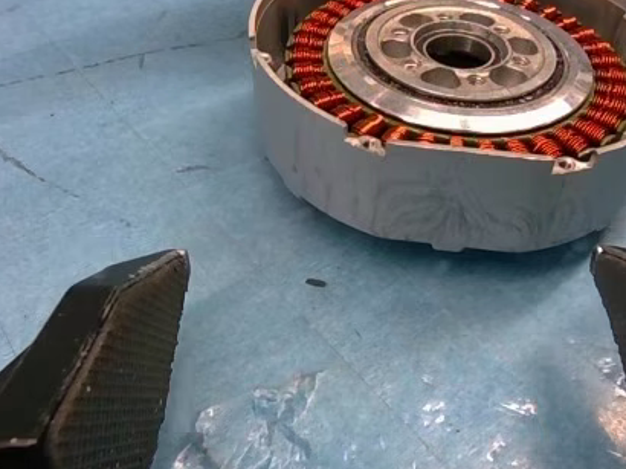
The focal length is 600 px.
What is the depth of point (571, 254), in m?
0.13
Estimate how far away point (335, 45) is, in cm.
13.9
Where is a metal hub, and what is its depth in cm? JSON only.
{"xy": [442, 63], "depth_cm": 14.5}
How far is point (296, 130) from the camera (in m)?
0.12
